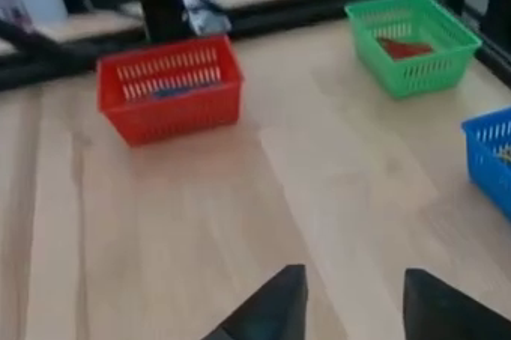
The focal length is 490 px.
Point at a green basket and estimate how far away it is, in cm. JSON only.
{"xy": [405, 17], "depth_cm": 64.3}
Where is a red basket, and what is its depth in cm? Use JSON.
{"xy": [154, 78], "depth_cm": 58.5}
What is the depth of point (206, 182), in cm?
48.8
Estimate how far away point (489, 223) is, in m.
0.43
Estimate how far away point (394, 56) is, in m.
0.62
